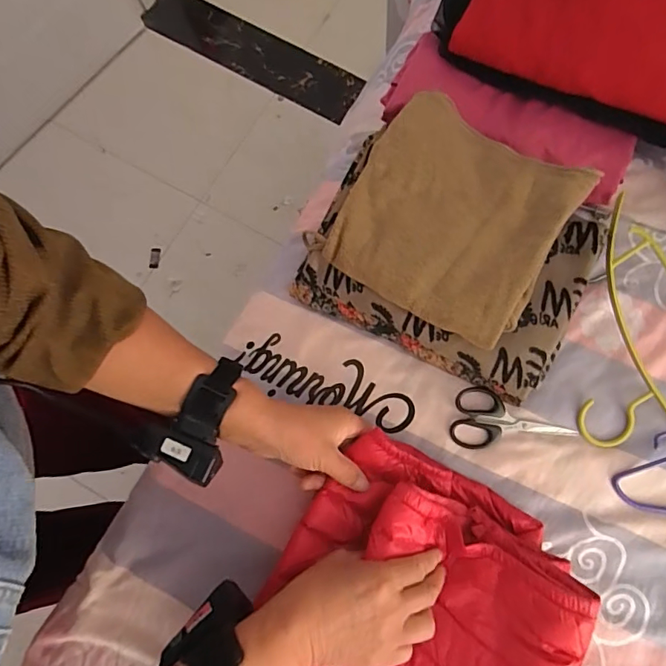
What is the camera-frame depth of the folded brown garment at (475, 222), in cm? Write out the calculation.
Edge pixels: (497, 142), (399, 310)
Actual size across the line of sight ~ 18.9 cm
Apparent size = sqrt((497 - 399)**2 + (310 - 142)**2) = 194 px
Focal length ~ 480 px
Depth = focal length * actual size / apparent size = 480 * 18.9 / 194 = 46.8 cm
